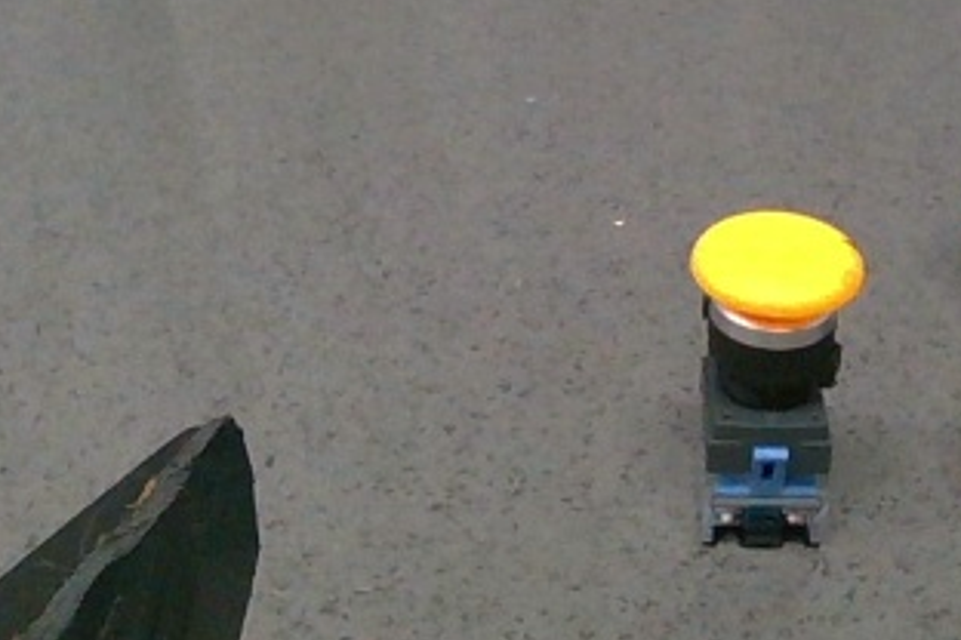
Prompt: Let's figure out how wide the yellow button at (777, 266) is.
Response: 3.8 centimeters

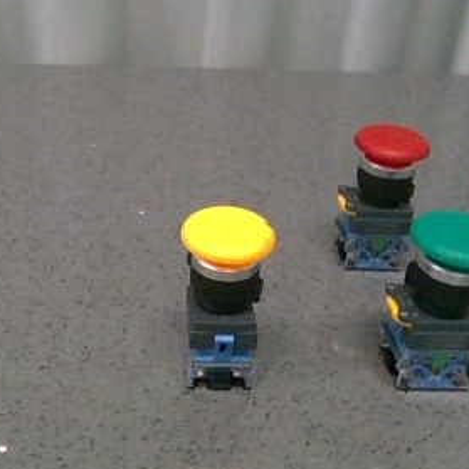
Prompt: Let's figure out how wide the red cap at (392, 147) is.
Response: 3.6 centimeters

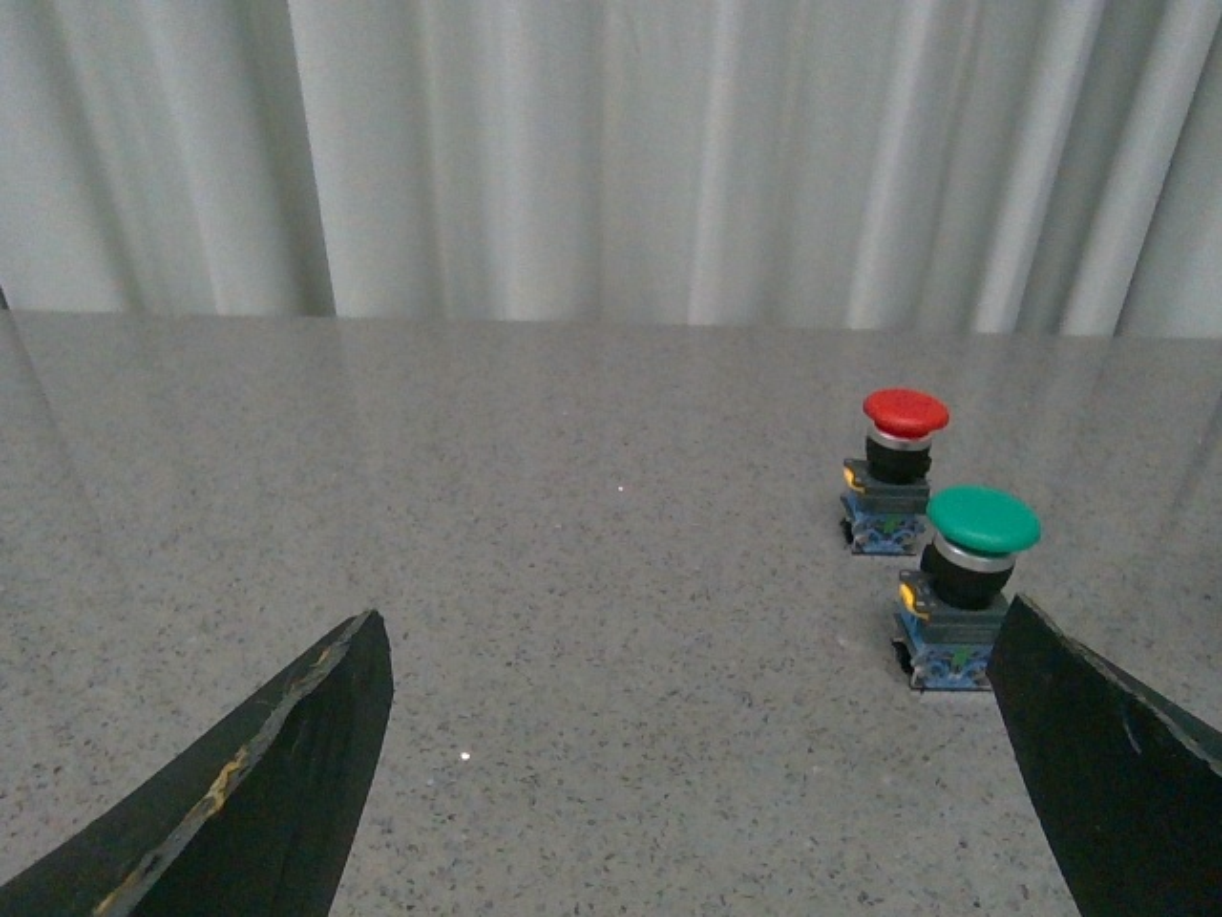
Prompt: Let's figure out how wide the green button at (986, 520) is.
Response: 3.6 centimeters

